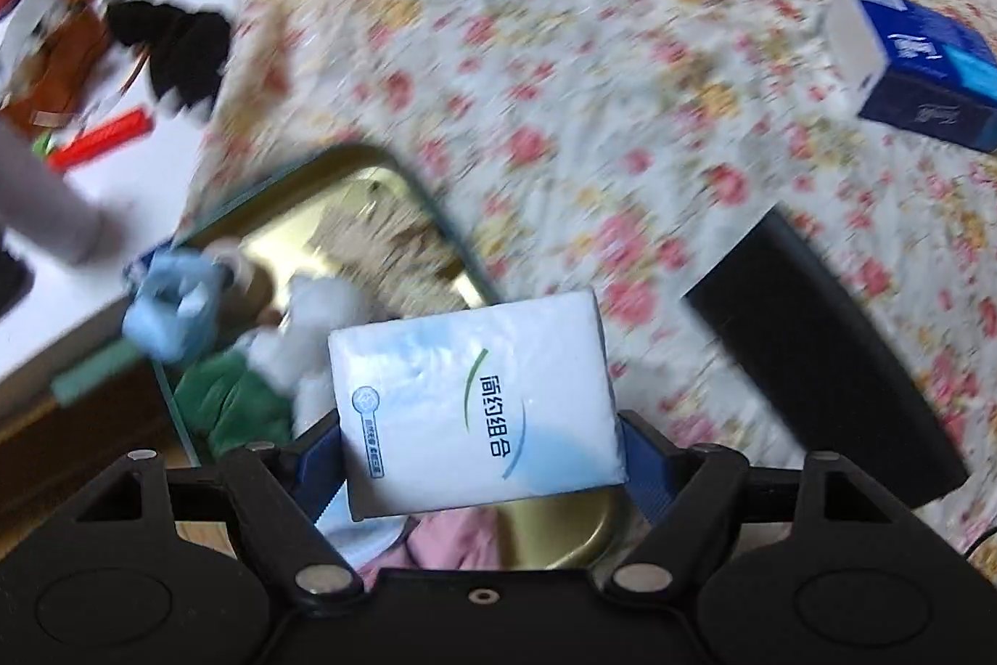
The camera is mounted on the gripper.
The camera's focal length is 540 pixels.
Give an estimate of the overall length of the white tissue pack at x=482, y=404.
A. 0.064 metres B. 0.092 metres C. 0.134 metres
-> A
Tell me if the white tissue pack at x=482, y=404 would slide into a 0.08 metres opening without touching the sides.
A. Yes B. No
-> A
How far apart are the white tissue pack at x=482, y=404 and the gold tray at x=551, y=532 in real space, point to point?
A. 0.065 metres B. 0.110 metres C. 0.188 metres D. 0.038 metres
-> C
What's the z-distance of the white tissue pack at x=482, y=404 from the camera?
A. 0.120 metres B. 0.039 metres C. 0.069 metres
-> A
